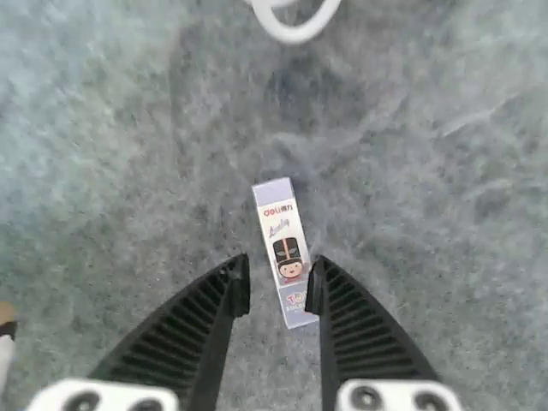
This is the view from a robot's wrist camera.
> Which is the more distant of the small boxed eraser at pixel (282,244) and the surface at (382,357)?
small boxed eraser at pixel (282,244)
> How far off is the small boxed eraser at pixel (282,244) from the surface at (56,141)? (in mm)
106
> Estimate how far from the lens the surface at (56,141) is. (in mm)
166
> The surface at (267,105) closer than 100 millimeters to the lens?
no
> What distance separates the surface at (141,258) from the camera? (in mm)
170
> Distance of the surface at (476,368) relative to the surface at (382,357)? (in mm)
111
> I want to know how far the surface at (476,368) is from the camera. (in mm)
170
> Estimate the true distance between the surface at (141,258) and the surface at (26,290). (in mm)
54
